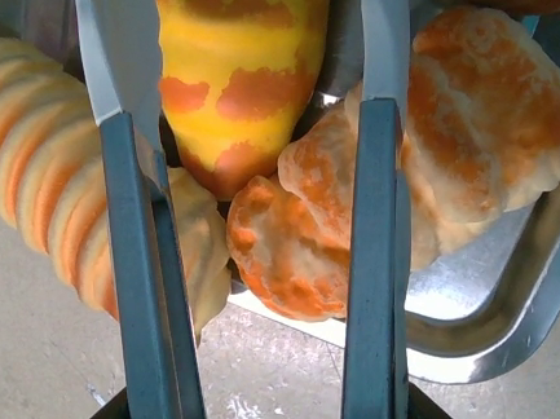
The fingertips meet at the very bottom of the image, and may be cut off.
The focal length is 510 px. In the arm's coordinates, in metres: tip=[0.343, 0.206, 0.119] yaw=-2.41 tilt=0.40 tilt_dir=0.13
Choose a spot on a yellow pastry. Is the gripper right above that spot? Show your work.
Yellow pastry: at (236, 45)
Where the gripper would land: (341, 288)
Offset right in the image ~ -0.034 m
Offset up in the image ~ 0.072 m
Image right, in the arm's axes = (cos(yaw), sin(yaw)) = (cos(-2.41), sin(-2.41)) = (-0.744, -0.668)
Image up, in the arm's axes = (-sin(yaw), cos(yaw)) = (0.668, -0.744)
Move = offset right * image right + offset up * image up = -0.034 * (-0.744, -0.668) + 0.072 * (0.668, -0.744) = (0.073, -0.031) m
Target = tip + move = (0.343, 0.206) + (0.073, -0.031) = (0.416, 0.175) m
Distance to move = sqrt(0.073**2 + (-0.031)**2) = 0.079 m
Lined up (within 0.02 m)? 0.079 >= 0.02, so no
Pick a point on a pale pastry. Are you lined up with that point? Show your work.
Pale pastry: at (494, 109)
Where the gripper would land: (341, 288)
Offset right in the image ~ 0.039 m
Offset up in the image ~ 0.052 m
Image right, in the arm's axes = (cos(yaw), sin(yaw)) = (cos(-2.41), sin(-2.41)) = (-0.744, -0.668)
Image up, in the arm's axes = (-sin(yaw), cos(yaw)) = (0.668, -0.744)
Move = offset right * image right + offset up * image up = 0.039 * (-0.744, -0.668) + 0.052 * (0.668, -0.744) = (0.006, -0.065) m
Target = tip + move = (0.343, 0.206) + (0.006, -0.065) = (0.349, 0.141) m
Distance to move = sqrt(0.006**2 + (-0.065)**2) = 0.065 m
Lined up (within 0.02 m)? 0.065 >= 0.02, so no
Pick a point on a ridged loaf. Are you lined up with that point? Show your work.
Ridged loaf: at (27, 173)
Where the gripper would land: (341, 288)
Offset right in the image ~ -0.108 m
Offset up in the image ~ 0.032 m
Image right, in the arm's axes = (cos(yaw), sin(yaw)) = (cos(-2.41), sin(-2.41)) = (-0.744, -0.668)
Image up, in the arm's axes = (-sin(yaw), cos(yaw)) = (0.668, -0.744)
Move = offset right * image right + offset up * image up = -0.108 * (-0.744, -0.668) + 0.032 * (0.668, -0.744) = (0.102, 0.048) m
Target = tip + move = (0.343, 0.206) + (0.102, 0.048) = (0.445, 0.254) m
Distance to move = sqrt(0.102**2 + 0.048**2) = 0.113 m
Lined up (within 0.02 m)? 0.113 >= 0.02, so no
